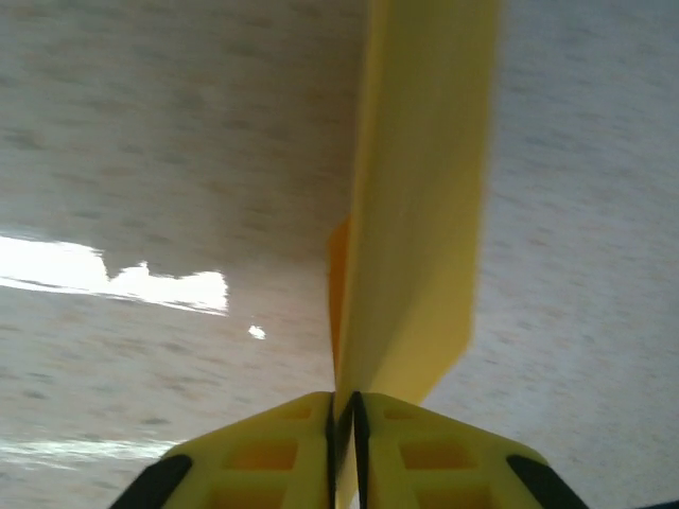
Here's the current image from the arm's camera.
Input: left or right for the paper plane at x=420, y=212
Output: I'd say right.
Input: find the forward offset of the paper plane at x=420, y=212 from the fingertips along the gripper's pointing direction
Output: Something like 2.4 inches.
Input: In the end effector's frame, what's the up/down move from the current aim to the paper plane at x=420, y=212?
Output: Jog 1.0 inches up.
